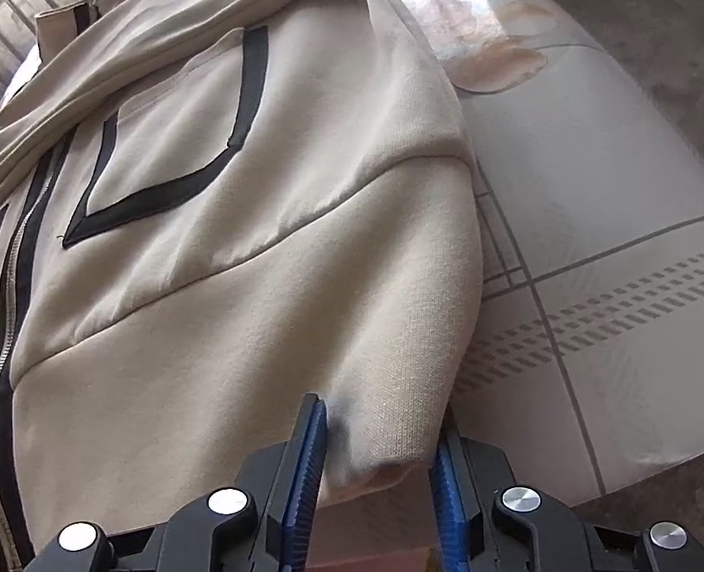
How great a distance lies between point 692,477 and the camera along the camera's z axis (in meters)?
0.43

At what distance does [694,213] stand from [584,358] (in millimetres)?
59

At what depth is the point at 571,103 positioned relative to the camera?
151 millimetres

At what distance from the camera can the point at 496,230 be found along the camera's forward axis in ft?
0.46

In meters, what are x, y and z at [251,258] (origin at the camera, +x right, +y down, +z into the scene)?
(-0.034, -0.009, 0.163)

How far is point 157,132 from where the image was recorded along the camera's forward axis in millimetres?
231

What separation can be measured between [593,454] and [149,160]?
0.719 ft

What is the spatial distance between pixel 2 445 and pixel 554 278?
0.25 m

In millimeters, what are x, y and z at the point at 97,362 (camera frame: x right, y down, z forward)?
(-104, 31, 177)

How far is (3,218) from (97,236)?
6.28 inches

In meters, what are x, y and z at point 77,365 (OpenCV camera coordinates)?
(-0.118, 0.033, 0.182)

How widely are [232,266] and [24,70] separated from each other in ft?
2.16

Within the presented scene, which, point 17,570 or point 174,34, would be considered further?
point 174,34

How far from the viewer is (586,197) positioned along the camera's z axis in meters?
0.13

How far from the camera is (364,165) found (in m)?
0.15

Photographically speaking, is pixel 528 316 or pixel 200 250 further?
pixel 200 250

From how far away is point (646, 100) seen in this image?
0.14 meters

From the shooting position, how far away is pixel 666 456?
0.310 feet

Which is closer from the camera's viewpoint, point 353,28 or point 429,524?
point 429,524

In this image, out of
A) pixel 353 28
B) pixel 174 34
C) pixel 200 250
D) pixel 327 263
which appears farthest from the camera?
pixel 174 34

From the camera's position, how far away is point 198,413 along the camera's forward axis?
143 millimetres

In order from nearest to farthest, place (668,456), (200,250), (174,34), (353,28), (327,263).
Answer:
1. (668,456)
2. (327,263)
3. (200,250)
4. (353,28)
5. (174,34)

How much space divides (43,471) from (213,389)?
0.352 feet
